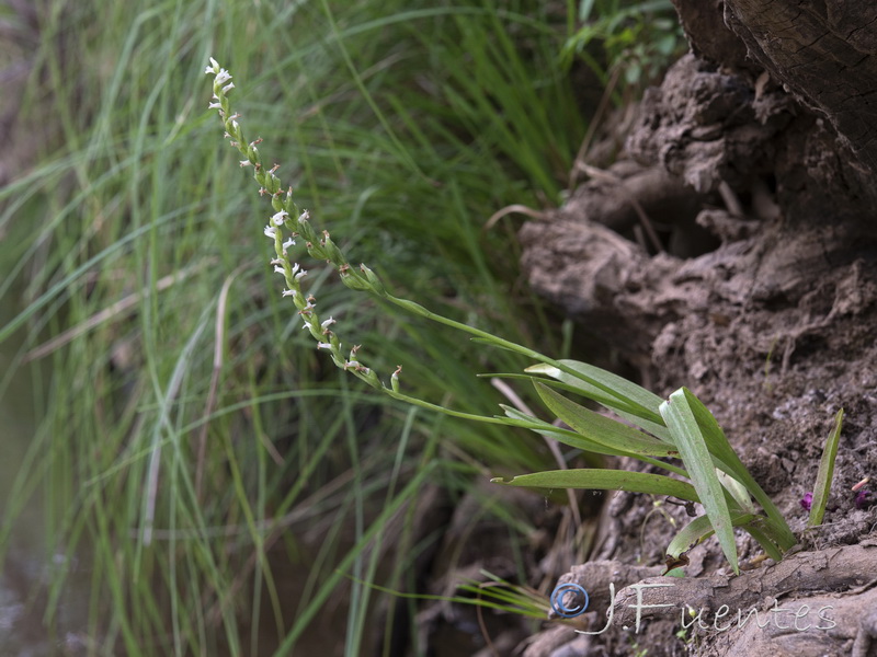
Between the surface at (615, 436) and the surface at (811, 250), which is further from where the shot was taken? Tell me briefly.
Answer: The surface at (811, 250) is the more distant one.
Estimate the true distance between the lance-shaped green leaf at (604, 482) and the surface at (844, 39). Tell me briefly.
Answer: approx 0.209 m
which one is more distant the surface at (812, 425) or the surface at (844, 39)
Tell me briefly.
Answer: The surface at (812, 425) is the farther one.
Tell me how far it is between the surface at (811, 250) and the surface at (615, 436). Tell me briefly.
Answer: I get 0.199 m.
